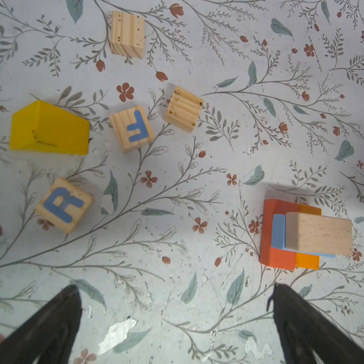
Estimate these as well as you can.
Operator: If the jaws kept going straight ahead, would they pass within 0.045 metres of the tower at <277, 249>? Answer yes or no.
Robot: No
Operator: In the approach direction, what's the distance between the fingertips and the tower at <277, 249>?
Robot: Looking down the gripper's axis, the fingertips are behind the tower at <277, 249> by 82 millimetres.
